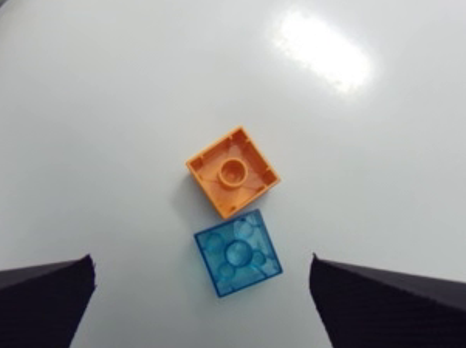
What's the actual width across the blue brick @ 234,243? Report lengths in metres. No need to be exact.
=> I'd put it at 0.03 m.
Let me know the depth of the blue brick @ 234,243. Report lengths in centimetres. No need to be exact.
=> Somewhere near 16 cm.
